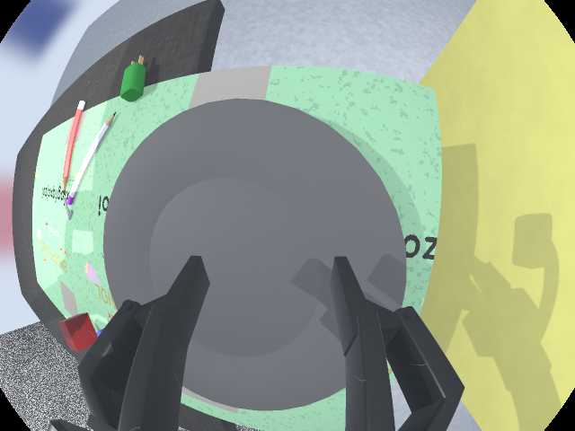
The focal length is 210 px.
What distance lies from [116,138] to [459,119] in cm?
47.6

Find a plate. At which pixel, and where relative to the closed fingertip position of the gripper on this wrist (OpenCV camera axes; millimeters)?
[254,244], offset (-12, -8, 39)

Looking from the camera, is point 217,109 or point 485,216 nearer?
point 217,109

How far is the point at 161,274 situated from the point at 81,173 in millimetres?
178

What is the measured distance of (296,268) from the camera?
129 millimetres

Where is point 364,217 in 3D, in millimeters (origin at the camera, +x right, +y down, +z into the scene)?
(43, 1, 112)

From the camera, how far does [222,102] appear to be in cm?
11.9

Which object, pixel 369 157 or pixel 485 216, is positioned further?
pixel 485 216

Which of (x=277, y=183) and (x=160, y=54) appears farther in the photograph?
(x=160, y=54)

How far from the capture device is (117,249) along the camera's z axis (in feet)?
0.453

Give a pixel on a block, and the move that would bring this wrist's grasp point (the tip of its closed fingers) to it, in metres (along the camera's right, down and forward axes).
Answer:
(84, 329), offset (-0.264, 0.127, 0.060)

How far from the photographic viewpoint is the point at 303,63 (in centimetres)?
105.1

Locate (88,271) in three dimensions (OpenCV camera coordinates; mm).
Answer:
(-245, 69, 166)

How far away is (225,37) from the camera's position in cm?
112.6

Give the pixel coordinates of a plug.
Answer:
[133,81]

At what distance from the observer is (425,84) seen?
31.0 cm

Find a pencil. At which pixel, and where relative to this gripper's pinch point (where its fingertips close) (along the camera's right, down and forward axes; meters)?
(89, 158), offset (-0.223, -0.093, 0.065)

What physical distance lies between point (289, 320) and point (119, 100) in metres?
0.284

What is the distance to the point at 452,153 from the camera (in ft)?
0.902

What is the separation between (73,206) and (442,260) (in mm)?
611

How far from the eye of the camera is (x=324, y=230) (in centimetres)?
12.3

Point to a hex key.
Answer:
(67, 210)
